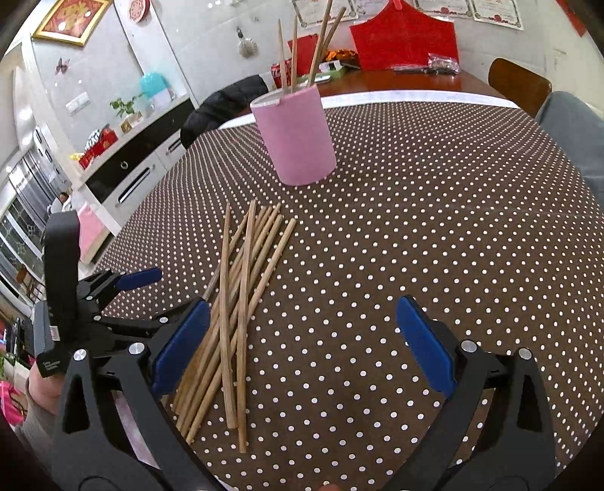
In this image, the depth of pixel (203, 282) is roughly 222 mm.
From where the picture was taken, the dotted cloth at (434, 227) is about 184 mm away.
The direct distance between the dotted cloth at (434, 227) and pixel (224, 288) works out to 195 mm.
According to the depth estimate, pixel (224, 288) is 196 mm from the camera.
